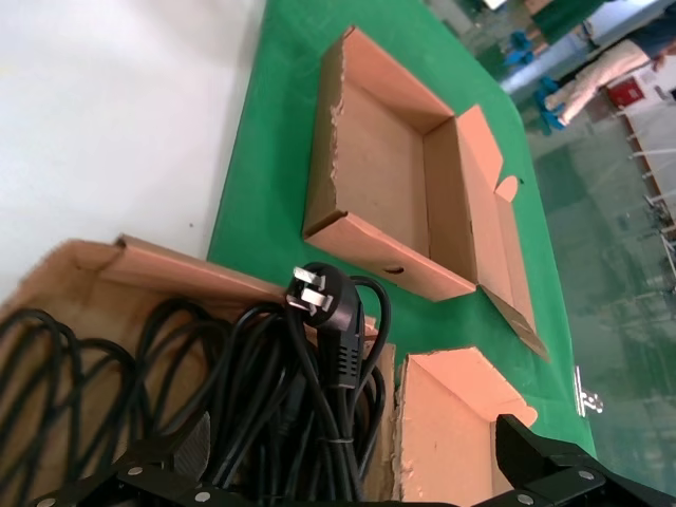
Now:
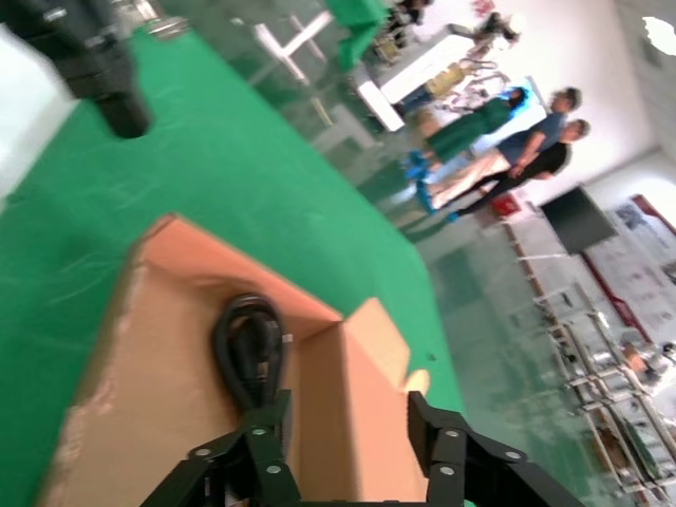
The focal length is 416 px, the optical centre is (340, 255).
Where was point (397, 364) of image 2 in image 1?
[493, 170]
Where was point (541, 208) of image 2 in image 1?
[671, 94]
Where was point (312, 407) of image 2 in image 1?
[434, 168]
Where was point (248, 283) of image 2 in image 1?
[394, 81]
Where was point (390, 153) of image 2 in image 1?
[489, 39]
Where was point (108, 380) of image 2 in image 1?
[341, 99]
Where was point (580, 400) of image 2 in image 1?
out of view
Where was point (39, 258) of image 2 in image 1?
[285, 52]
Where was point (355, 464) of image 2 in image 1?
[464, 190]
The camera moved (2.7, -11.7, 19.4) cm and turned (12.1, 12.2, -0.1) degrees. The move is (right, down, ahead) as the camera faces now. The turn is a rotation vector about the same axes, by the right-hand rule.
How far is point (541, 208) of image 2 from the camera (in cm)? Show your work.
Same point in image 1: (671, 94)
Lens distortion: small
Corrected for the turn = (671, 94) rotated by (-12.1, -12.2, 0.1) degrees = (534, 203)
Parallax in x = 534 - 541 = -7 px, too small to triangulate
Depth by eye ≈ 638.7 cm
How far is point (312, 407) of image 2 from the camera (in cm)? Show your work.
Same point in image 1: (434, 168)
Lens distortion: small
Corrected for the turn = (434, 168) rotated by (-12.1, -12.2, 0.1) degrees = (343, 258)
Parallax in y = 258 - 407 = -149 px
Pixels from centre = 258 - 255 = 3 px
Depth = (focal length · move down - pixels from centre · move ahead) / parallax = (416 · (-11.7) - 3 · 19.4) / (-149) = (-4867.2 - 58.2) / (-149) = -4925.4 / (-149) = 33.1 cm
